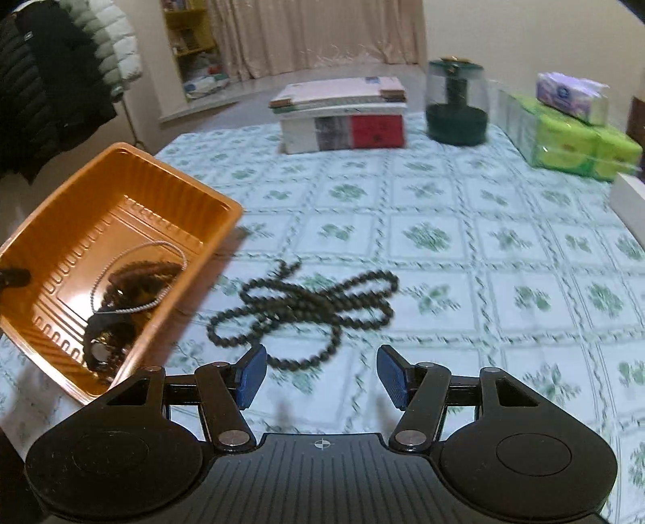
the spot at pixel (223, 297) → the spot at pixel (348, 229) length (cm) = 15.2
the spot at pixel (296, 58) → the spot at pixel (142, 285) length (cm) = 202.6
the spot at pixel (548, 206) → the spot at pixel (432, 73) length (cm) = 31.0
